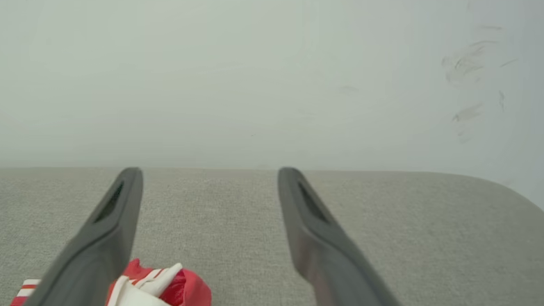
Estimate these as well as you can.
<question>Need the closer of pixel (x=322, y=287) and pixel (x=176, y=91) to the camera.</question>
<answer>pixel (x=322, y=287)</answer>
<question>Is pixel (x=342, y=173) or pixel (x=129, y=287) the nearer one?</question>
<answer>pixel (x=129, y=287)</answer>
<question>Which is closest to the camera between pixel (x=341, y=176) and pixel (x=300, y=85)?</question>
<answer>pixel (x=341, y=176)</answer>
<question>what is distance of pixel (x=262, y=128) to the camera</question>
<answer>roughly 0.651 m</answer>
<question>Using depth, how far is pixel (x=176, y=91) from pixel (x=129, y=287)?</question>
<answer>roughly 0.466 m</answer>
